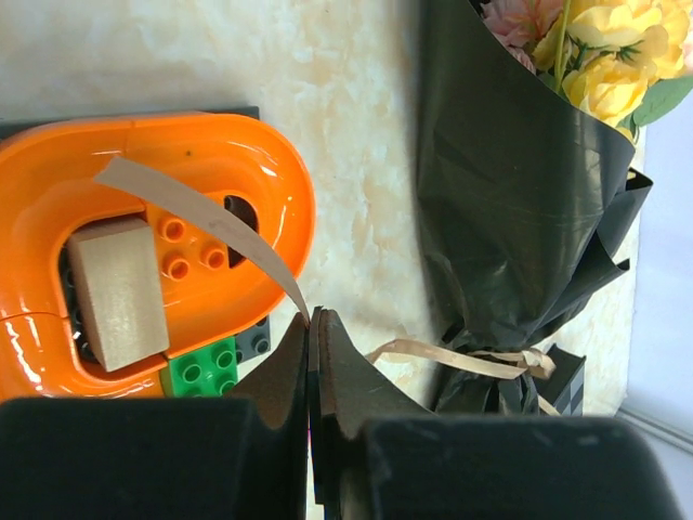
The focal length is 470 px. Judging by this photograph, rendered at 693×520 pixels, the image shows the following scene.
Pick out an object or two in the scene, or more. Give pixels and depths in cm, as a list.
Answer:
- orange toy track (197, 140): 17.2 cm

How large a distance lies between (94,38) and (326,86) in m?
0.112

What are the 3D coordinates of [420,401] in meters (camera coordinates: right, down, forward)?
(0.062, 0.120, 0.403)

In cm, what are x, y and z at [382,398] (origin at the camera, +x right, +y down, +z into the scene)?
(0.7, 2.5, 8.7)

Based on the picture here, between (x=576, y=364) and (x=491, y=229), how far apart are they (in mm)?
385

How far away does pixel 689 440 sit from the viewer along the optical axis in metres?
0.978

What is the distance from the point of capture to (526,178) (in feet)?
0.798

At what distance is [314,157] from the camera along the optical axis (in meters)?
0.248

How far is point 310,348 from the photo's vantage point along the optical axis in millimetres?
117

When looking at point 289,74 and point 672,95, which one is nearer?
point 289,74

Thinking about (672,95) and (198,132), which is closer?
(198,132)

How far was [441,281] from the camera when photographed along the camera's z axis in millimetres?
330

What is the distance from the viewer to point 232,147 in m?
0.183

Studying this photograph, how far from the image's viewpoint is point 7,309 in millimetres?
140

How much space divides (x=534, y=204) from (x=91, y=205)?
0.680 feet

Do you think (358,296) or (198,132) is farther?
(358,296)

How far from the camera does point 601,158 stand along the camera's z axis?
0.230 metres

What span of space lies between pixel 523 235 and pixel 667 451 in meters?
1.006
